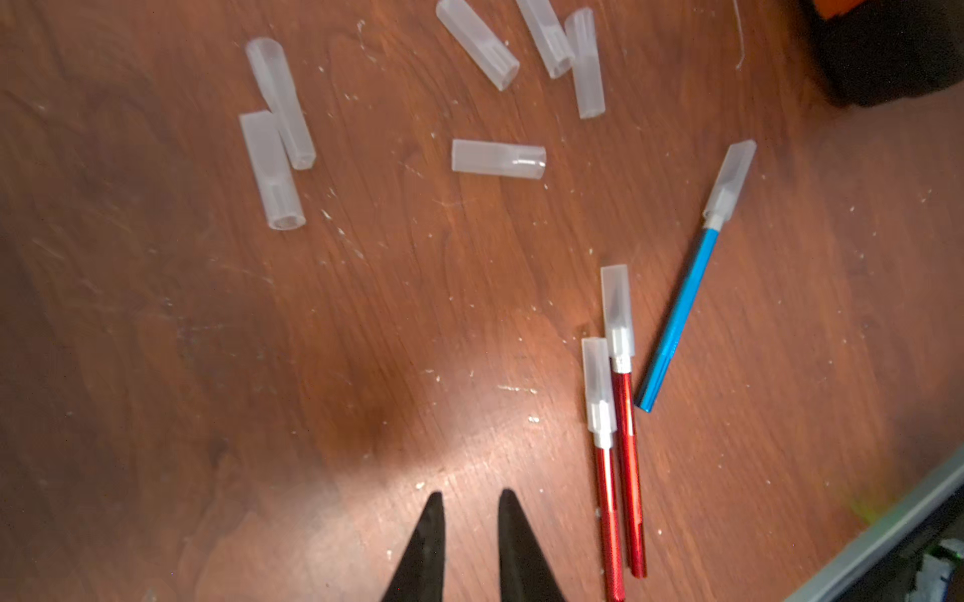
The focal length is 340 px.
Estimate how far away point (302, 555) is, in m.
0.136
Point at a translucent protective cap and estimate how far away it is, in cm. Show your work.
Location: (266, 53)
Edges: (260, 38), (304, 169)
Apparent size = sqrt((304 - 260)^2 + (169 - 38)^2) = 138 px
Physical size: about 5.2 cm
Depth = focal length * physical size / apparent size = 340 * 5.2 / 138 = 12.8 cm
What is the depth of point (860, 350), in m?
0.215
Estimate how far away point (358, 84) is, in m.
0.145
